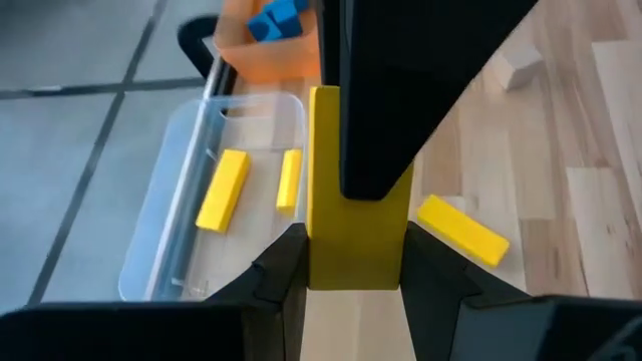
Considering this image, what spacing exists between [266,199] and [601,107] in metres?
0.342

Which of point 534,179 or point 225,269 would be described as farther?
point 225,269

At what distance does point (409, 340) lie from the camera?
268 mm

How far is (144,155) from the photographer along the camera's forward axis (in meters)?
1.616

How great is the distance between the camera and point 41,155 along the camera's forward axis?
1816mm

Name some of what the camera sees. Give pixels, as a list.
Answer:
- clear tub (172, 236)

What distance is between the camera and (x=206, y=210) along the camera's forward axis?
0.341 meters

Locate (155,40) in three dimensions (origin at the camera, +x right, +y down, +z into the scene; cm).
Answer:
(-103.0, -88.1, 198.4)

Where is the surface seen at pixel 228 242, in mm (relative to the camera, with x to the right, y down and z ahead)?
(-100, 61, 340)

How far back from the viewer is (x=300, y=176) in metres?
0.327

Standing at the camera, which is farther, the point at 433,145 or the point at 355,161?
the point at 433,145

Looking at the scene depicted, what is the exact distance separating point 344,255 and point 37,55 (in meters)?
3.085

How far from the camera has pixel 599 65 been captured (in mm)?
325

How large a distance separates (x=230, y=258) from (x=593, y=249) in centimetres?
32.5

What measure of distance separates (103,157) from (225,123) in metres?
1.641

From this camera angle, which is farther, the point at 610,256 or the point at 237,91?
the point at 237,91

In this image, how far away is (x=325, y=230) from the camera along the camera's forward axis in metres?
0.093

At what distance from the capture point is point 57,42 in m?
2.265
